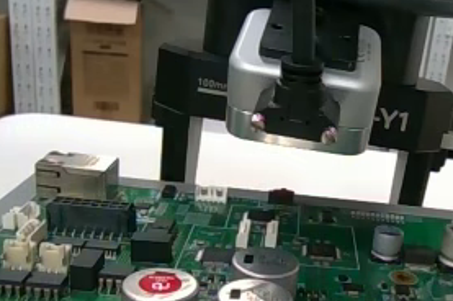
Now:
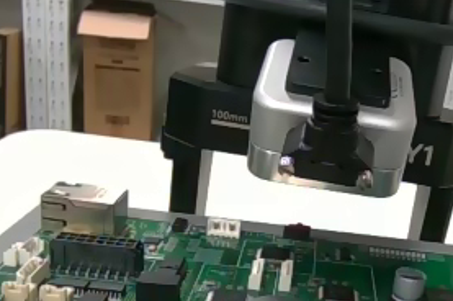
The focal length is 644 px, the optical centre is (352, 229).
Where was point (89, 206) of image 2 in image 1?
[82, 174]
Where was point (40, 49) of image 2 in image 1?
[26, 35]
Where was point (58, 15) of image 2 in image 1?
[44, 0]
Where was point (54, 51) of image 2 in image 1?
[41, 37]
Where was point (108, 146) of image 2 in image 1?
[99, 129]
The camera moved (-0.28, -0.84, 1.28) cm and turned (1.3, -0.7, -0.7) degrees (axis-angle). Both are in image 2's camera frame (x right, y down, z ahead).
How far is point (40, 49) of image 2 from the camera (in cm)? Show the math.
In image 1: (26, 35)
Lens distortion: small
With the camera's turn undone = (26, 35) rotated by (-1.3, 0.7, 0.7) degrees = (40, 48)
Parallax in y = 48 - 49 = -1 px, too small to triangulate
Depth ≈ 220.3 cm
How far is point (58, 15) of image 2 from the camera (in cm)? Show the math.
In image 1: (44, 0)
Lens distortion: small
With the camera's turn undone = (44, 0) rotated by (-1.3, 0.7, 0.7) degrees = (59, 14)
Parallax in x = 59 - 58 = 1 px, too small to triangulate
Depth ≈ 217.0 cm
